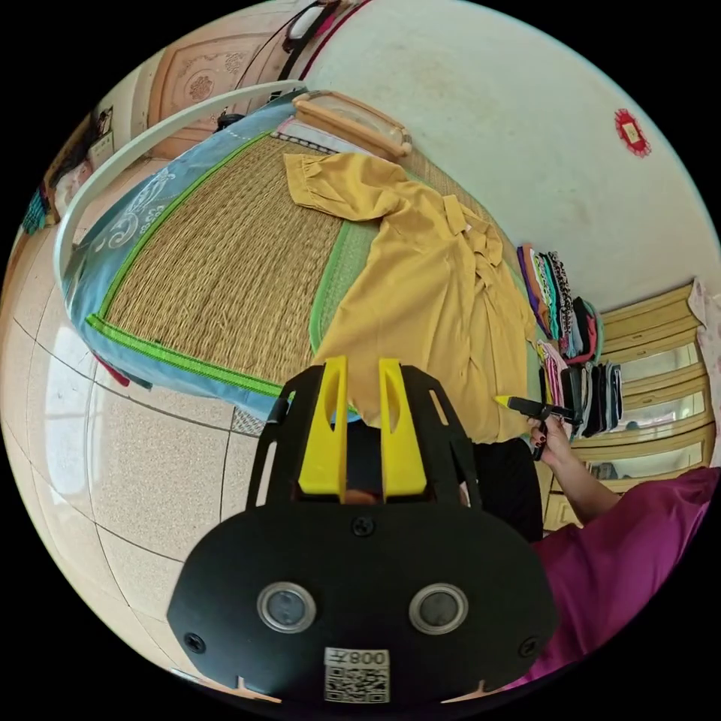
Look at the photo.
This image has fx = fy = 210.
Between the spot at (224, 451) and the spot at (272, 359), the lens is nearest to the spot at (272, 359).
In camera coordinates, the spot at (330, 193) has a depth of 354 mm.
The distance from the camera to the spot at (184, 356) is 206 mm.
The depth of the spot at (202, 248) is 228 mm.
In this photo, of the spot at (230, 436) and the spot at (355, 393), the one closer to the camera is the spot at (355, 393).
